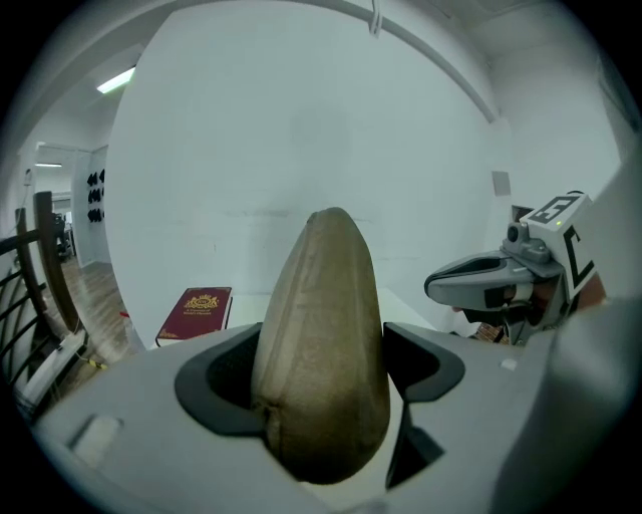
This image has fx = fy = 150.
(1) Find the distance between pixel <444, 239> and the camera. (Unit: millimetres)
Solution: 699 mm
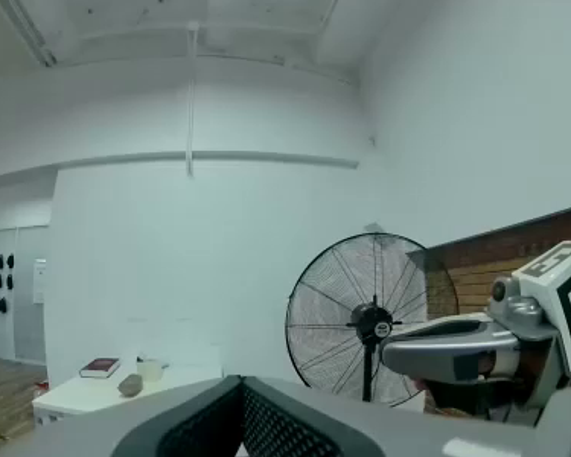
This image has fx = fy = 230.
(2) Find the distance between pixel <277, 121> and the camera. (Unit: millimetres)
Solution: 1667 mm
